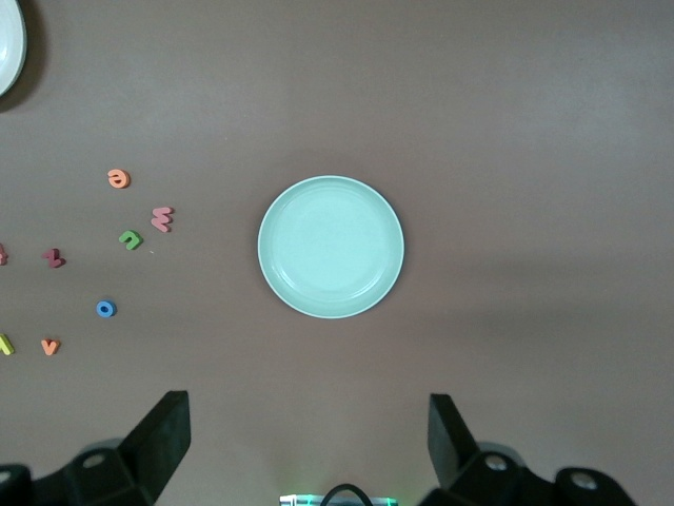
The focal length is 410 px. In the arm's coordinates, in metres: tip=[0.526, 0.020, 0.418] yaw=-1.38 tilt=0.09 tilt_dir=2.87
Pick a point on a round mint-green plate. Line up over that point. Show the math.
Round mint-green plate: pixel (331, 245)
Where the gripper would land: (340, 239)
Gap right in the picture ~ -0.013 m
Gap up in the picture ~ -0.008 m
Picture right, in the arm's axes = (cos(yaw), sin(yaw)) = (cos(-1.38), sin(-1.38)) = (0.190, -0.982)
Picture up, in the arm's axes = (-sin(yaw), cos(yaw)) = (0.982, 0.190)
Move = gap right * picture right + gap up * picture up = -0.013 * (0.190, -0.982) + (-0.008) * (0.982, 0.190) = (-0.010, 0.011) m
Goal = tip + move = (0.526, 0.020) + (-0.010, 0.011) = (0.516, 0.031) m
Distance to move = sqrt((-0.010)**2 + 0.011**2) = 0.015 m
Already lined up (within 0.02 m)? 0.015 < 0.02, so yes
